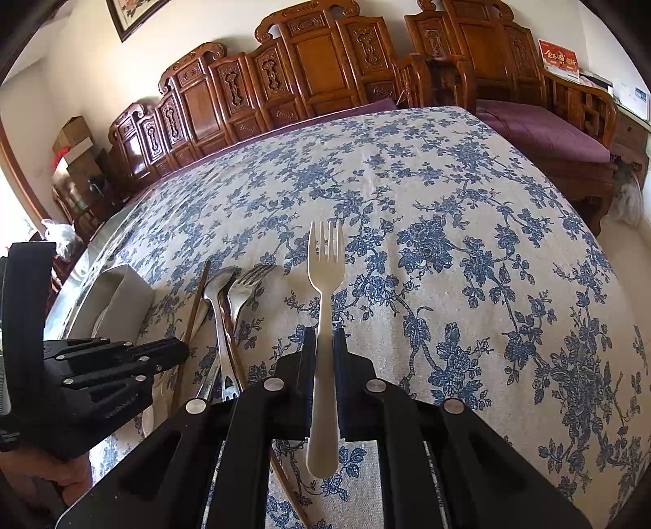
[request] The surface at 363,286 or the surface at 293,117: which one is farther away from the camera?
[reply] From the camera's viewpoint, the farther of the surface at 363,286 and the surface at 293,117 is the surface at 293,117.
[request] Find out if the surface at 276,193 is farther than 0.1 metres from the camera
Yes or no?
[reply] Yes
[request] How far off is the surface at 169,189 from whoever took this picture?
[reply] From the look of it, the surface at 169,189 is 0.589 metres from the camera.
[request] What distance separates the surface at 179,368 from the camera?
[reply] Seen from the camera, the surface at 179,368 lies at a depth of 0.189 metres.
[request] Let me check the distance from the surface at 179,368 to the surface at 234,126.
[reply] The actual distance between the surface at 179,368 and the surface at 234,126 is close to 1.336 metres.
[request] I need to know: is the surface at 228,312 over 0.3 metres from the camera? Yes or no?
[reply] No
